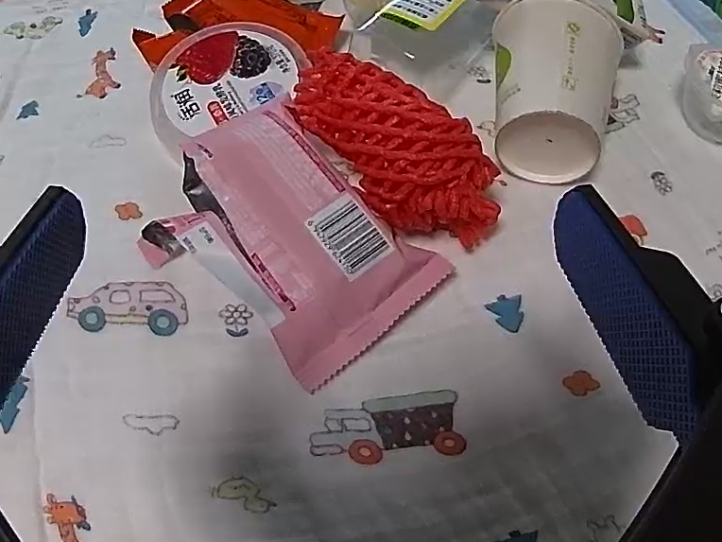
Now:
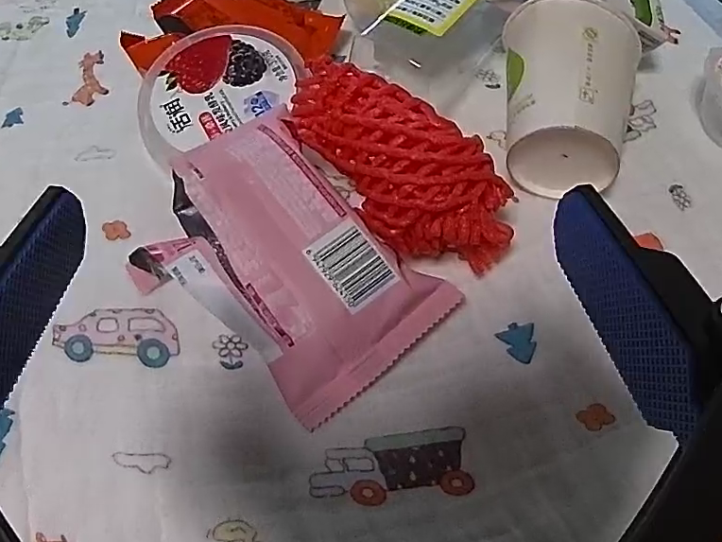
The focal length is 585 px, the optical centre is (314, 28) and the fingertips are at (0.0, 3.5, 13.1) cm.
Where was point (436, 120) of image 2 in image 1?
[427, 103]
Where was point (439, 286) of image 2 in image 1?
[432, 258]
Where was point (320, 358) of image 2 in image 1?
[320, 323]
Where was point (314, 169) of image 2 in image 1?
[315, 149]
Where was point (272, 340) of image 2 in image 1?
[276, 306]
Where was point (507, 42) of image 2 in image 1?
[495, 38]
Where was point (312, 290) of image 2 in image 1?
[313, 259]
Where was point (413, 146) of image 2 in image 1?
[406, 126]
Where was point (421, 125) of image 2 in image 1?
[414, 107]
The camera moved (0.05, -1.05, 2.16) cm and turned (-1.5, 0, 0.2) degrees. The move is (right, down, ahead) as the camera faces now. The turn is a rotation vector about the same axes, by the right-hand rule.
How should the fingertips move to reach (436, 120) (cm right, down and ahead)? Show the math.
Match in image 1: (427, 103)
Lens distortion: small
With the camera's turn undone = (427, 103) rotated by (1.5, 0, -0.2) degrees = (427, 87)
Disparity in y = 87 - 120 = -33 px
Pixels from centre = 87 - 28 = 59 px
Depth = (focal length × move down - pixels from centre × move ahead) / disparity = (585 × (-1.05) - 59 × 2.16) / (-33) = (-614.25 - 127.44) / (-33) = -741.69 / (-33) = 22.5 cm
Right of the camera = (x - centre x) × depth / focal length = (436 - 314) × 22.5 / 585 = 4.7 cm
Down from the camera = (y - centre y) × depth / focal length = (120 - 28) × 22.5 / 585 = 3.5 cm
Offset = (right, down, depth) - fingertips = (4.7, 3.5, 22.5) - (0.0, 3.5, 13.1) = (4.7, 0.0, 9.4) cm
Would the fingertips close on that exact spot? no
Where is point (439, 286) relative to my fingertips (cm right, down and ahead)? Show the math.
Match in image 1: (432, 258)
Lens distortion: too large to triangulate
Estimated depth ≈ 20.8 cm
Right of the camera ≈ 4.9 cm
Down from the camera ≈ 10.0 cm
Offset = (right, down, depth) - fingertips = (4.9, 10.0, 20.8) - (0.0, 3.5, 13.1) = (4.9, 6.5, 7.7) cm
Would the fingertips close on that exact spot? no
